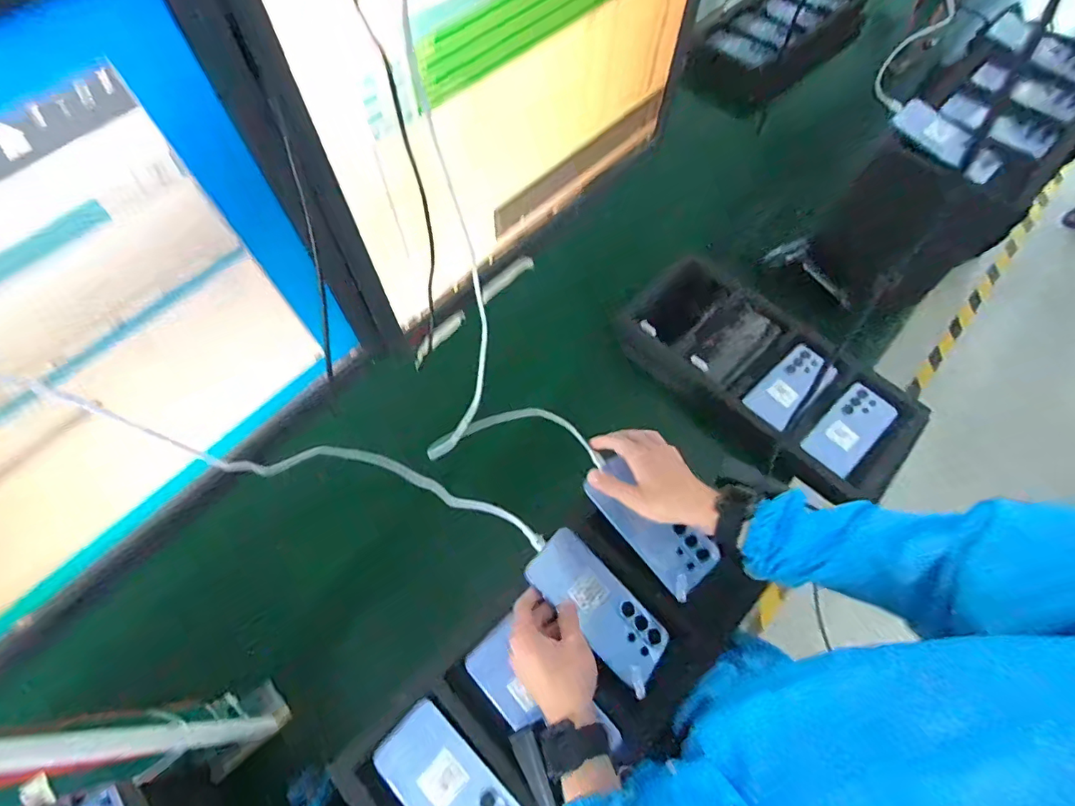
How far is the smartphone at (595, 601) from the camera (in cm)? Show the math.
Edges: (542, 549), (655, 669)
Real span across the line of sight: about 18.0 cm
Apparent span = sqrt((655 - 542)^2 + (669 - 549)^2) = 165 px
Focal length: about 510 px
Distance from the camera = focal length * real span / apparent span = 510 * 18.0 / 165 = 55.6 cm
